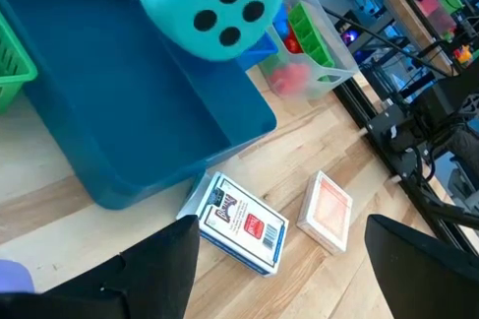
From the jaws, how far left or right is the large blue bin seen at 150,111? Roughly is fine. Probably 12 cm left.
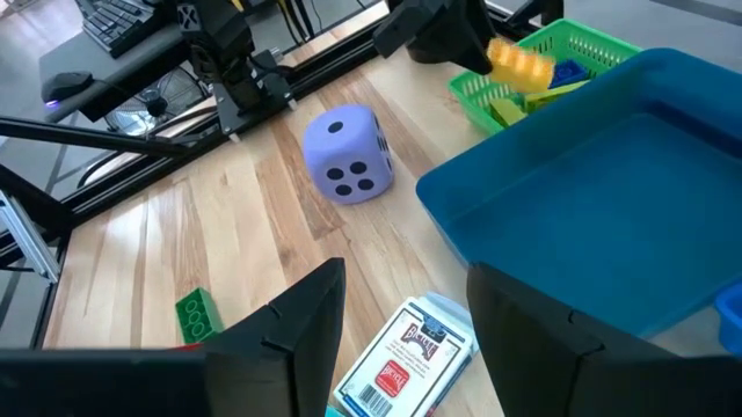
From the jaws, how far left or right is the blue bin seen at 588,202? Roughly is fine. Probably 18 cm right.
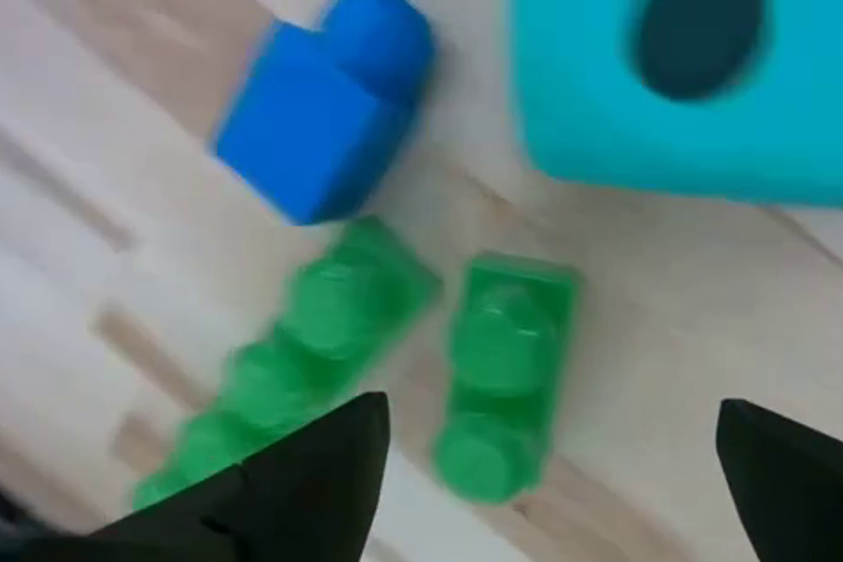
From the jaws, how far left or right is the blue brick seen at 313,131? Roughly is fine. Probably 6 cm left.
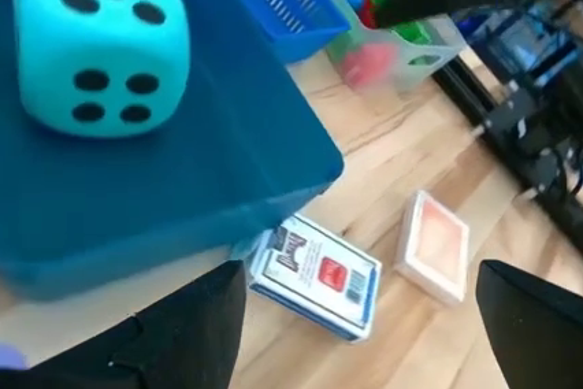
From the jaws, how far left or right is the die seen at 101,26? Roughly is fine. Probably 12 cm left.
